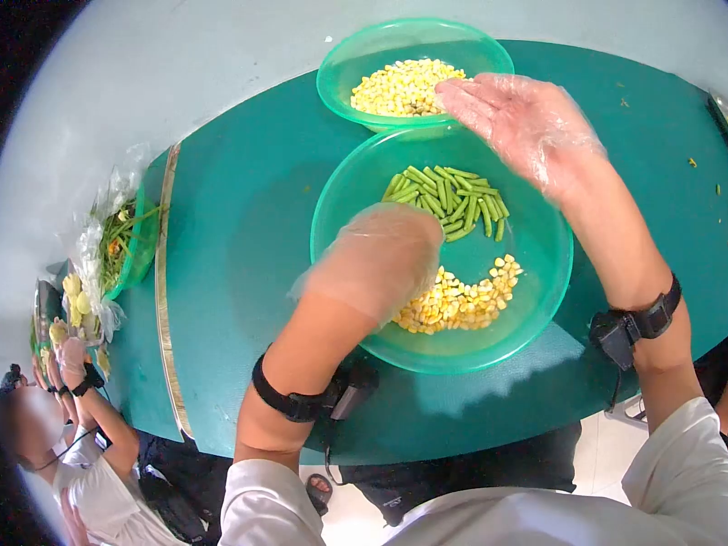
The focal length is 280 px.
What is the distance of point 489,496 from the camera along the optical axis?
28.7cm

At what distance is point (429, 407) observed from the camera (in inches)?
10.57

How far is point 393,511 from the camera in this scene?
34.4cm

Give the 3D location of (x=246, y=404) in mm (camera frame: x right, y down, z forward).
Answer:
(-116, 120, 227)

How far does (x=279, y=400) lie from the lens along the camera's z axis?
0.210m

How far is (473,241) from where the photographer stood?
0.947ft

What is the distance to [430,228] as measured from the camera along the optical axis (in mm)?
215

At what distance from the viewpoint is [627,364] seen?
0.173m

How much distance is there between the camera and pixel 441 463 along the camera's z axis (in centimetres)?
34.0

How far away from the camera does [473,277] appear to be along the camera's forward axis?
0.283 meters

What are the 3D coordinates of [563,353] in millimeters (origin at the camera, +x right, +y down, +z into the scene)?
(222, 90, 248)

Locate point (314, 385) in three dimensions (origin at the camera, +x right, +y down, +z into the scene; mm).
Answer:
(-40, 86, 203)
